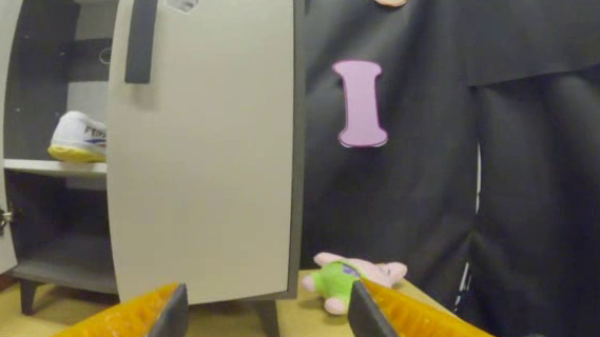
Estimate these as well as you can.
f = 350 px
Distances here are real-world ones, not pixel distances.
I'd like to know the distance between the spot at pixel (269, 116) and the spot at pixel (355, 210). Tell me briefly. Somewhere around 0.666 metres.
Estimate how far from the lens the spot at pixel (525, 167) is. Tell me briefly. Around 0.896 metres.
Given 2.4 metres, is the spot at pixel (329, 190) nearer the camera than that? Yes or no? yes
Which one's further back, the spot at pixel (505, 212) or the spot at pixel (269, 116)? Answer in a sentence. I'd go with the spot at pixel (505, 212).
